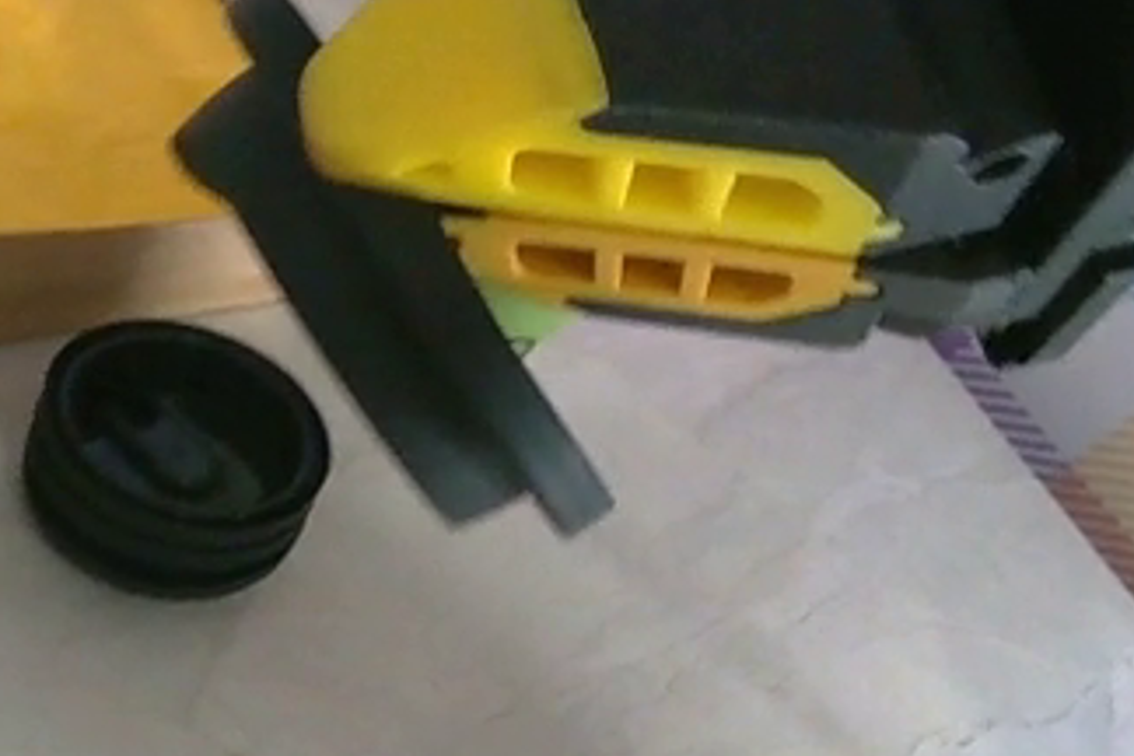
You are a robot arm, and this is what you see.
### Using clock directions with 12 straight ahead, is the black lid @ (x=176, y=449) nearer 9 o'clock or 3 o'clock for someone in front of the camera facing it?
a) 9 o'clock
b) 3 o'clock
b)

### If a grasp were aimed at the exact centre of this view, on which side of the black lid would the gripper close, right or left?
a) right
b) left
a)

